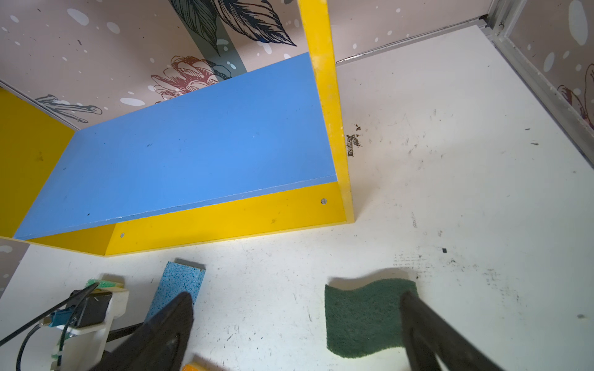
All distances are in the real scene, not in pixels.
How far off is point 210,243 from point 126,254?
19.6cm

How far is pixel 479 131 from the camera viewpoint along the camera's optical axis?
32.6cm

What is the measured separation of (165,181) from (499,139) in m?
0.477

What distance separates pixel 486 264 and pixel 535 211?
3.61 inches

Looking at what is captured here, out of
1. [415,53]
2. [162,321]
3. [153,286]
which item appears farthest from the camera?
[415,53]

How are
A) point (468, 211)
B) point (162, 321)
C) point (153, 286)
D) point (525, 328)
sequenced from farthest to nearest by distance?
point (153, 286) > point (468, 211) > point (525, 328) > point (162, 321)

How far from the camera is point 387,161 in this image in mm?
348

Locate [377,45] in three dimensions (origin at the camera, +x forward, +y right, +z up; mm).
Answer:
(501, 196, 307)

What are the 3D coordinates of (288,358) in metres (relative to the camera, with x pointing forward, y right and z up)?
(0.268, -0.009, -0.212)

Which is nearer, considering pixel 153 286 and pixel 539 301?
pixel 539 301

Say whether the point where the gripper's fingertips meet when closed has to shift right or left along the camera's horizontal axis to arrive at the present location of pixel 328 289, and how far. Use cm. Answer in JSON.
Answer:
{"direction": "right", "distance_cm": 4.3}

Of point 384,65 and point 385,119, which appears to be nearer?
point 385,119

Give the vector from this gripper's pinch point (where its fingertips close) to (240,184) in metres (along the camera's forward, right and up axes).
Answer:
(0.137, -0.060, 0.048)

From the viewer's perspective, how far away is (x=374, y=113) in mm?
399

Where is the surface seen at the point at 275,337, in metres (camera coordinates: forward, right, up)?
(0.282, -0.028, -0.197)

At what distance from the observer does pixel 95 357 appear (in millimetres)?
251

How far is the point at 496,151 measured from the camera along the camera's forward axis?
30.6 centimetres

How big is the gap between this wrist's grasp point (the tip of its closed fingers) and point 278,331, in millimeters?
238

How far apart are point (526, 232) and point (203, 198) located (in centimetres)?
39.1

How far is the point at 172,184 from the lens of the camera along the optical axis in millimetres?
263

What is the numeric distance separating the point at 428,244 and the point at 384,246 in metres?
0.055

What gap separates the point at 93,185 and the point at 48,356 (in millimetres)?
319

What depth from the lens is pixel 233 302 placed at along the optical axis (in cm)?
31.8

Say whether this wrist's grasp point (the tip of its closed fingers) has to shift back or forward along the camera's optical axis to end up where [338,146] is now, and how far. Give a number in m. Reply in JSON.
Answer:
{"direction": "forward", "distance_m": 0.070}

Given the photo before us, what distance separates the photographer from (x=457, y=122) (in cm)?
34.3

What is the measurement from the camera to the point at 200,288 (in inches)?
13.52

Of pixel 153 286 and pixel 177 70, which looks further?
pixel 177 70
